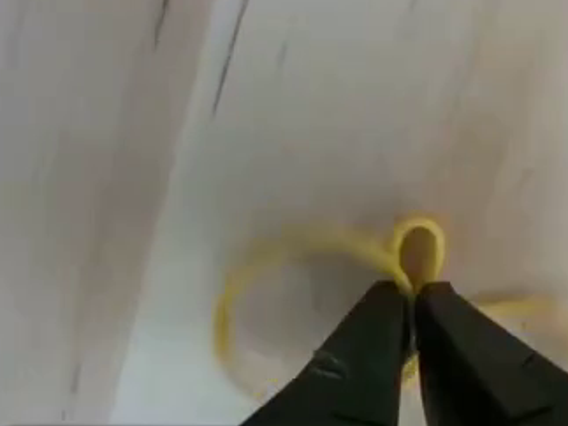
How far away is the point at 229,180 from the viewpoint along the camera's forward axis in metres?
0.107

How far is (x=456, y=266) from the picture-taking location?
10.9cm

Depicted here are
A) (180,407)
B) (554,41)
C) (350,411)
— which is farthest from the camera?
(180,407)

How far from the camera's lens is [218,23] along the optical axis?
100 millimetres

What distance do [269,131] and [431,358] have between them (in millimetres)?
48

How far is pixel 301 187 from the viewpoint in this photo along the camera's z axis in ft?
0.349

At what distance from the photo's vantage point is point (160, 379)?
0.117m

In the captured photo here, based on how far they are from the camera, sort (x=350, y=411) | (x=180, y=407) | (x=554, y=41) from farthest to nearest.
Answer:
(x=180, y=407)
(x=554, y=41)
(x=350, y=411)

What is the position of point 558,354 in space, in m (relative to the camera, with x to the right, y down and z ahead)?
(0.057, 0.030, 0.112)

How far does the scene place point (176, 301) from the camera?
113mm

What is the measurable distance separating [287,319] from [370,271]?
0.019 meters

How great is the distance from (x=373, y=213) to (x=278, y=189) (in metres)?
0.018

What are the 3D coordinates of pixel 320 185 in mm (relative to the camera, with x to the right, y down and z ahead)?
(7, -5, 106)

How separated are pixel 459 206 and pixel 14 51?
3.25 inches

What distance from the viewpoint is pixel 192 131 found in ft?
0.344

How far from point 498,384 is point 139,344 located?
0.073 metres

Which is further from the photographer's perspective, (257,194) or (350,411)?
(257,194)

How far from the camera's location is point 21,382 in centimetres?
11.8

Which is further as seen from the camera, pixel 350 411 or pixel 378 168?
pixel 378 168

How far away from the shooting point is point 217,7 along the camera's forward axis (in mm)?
100

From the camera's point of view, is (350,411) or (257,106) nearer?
(350,411)

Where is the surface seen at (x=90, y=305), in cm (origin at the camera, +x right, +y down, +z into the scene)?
(-3.6, 1.7, 11.4)
